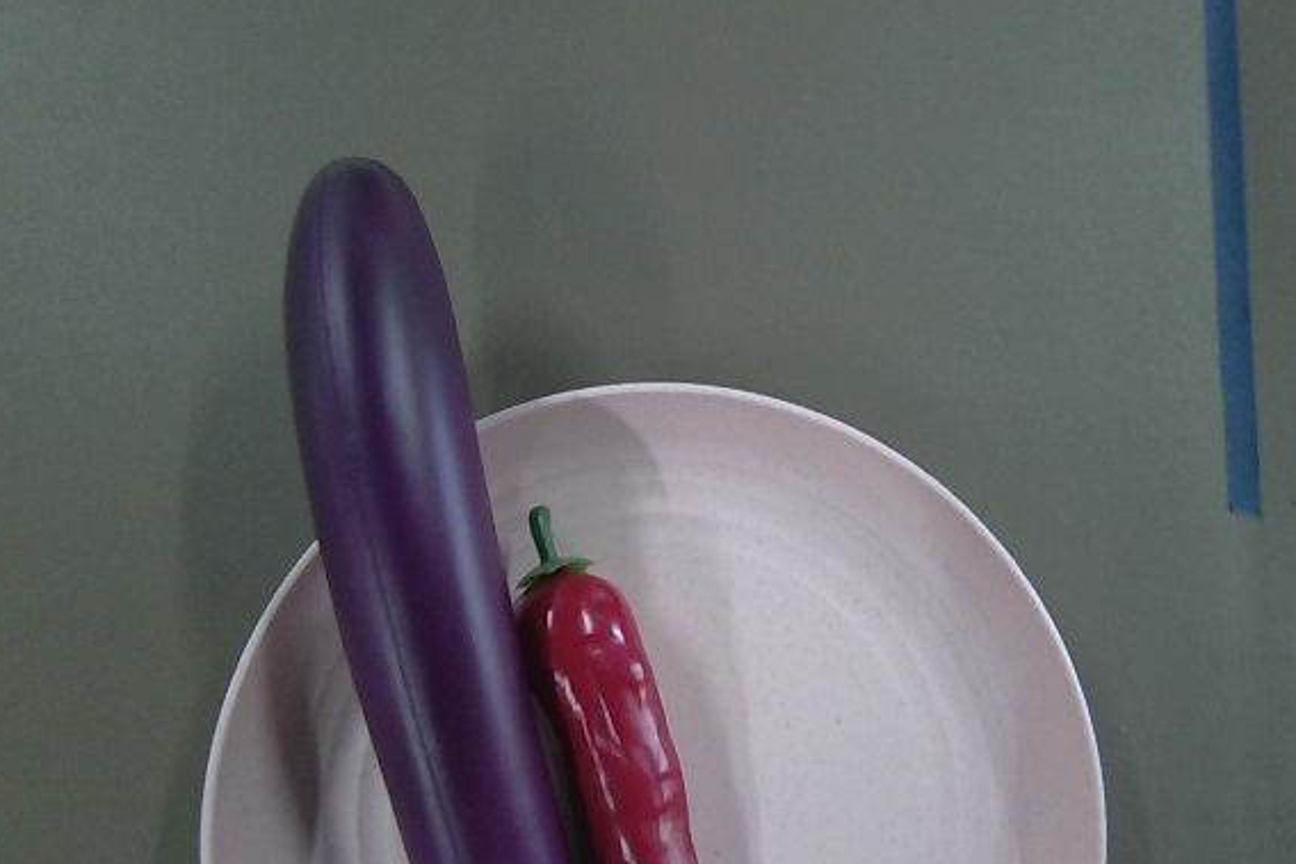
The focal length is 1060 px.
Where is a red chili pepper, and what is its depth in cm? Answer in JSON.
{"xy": [594, 682], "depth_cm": 26.4}
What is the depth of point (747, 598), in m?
0.300
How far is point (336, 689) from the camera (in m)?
0.282
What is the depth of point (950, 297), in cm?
32.8
